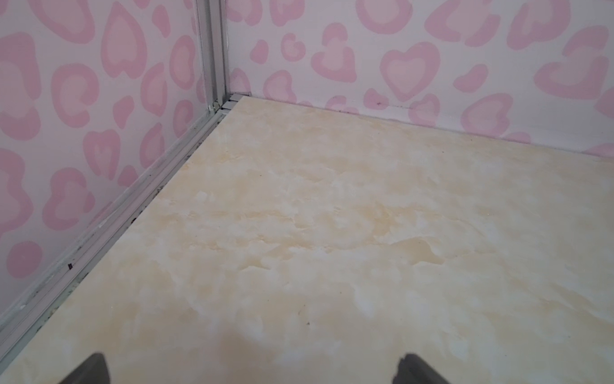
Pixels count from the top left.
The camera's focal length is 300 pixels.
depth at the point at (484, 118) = 47.9 centimeters.
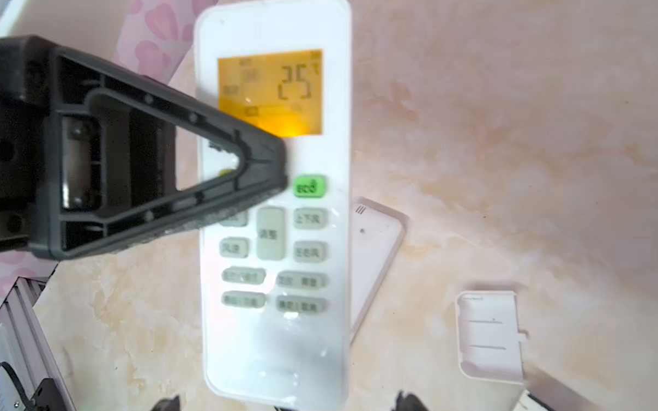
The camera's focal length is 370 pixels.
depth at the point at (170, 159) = 15.4 centimeters.
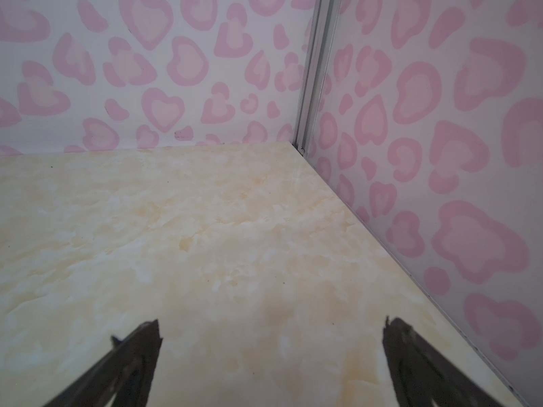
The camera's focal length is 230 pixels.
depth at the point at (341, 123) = 44.5 centimeters.
